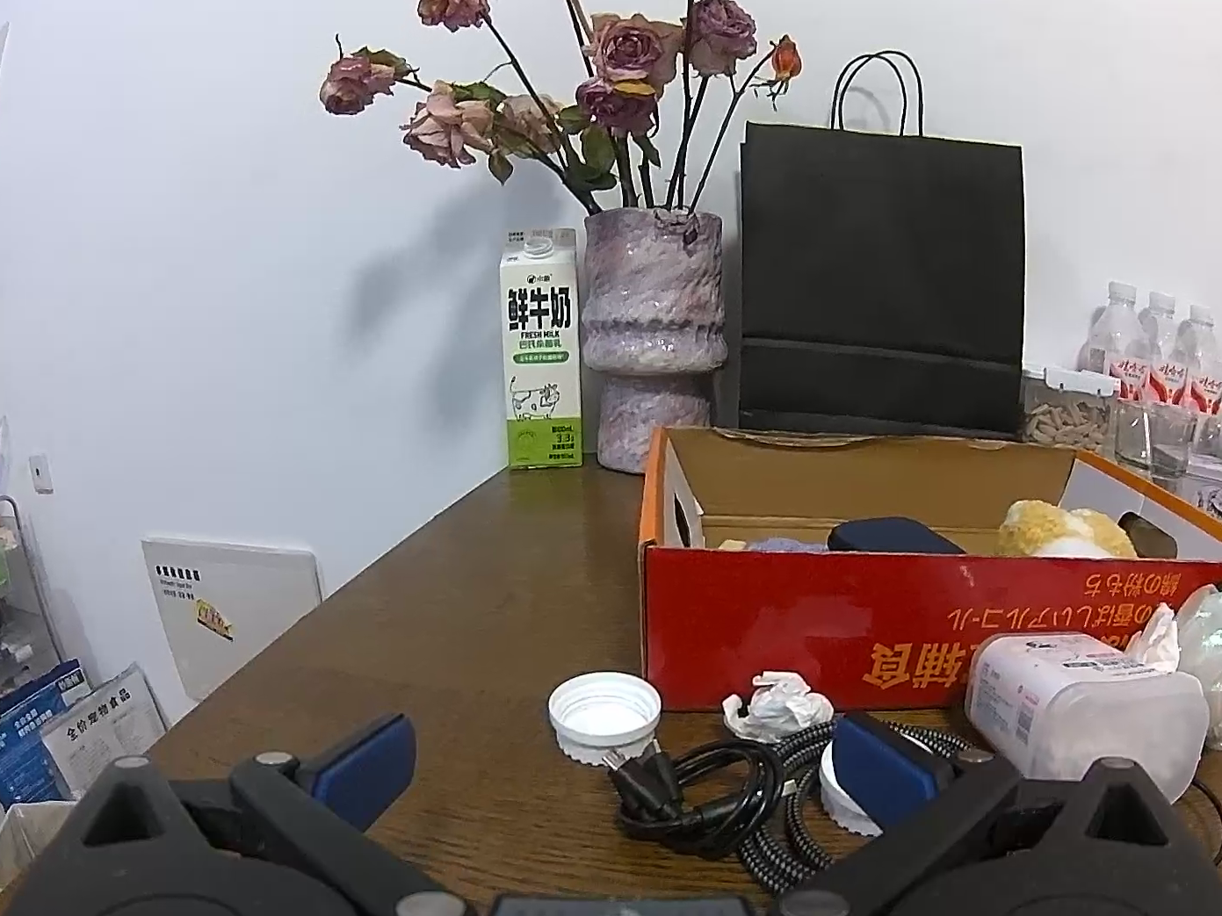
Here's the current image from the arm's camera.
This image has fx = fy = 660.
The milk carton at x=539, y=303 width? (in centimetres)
7.1 cm
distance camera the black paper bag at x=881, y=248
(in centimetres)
48.6 cm
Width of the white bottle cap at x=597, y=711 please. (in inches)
1.6 in
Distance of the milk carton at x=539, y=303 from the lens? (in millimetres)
576 mm
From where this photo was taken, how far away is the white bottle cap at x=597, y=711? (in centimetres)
23.3 cm
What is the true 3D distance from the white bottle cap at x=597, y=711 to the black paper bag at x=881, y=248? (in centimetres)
46.8 cm
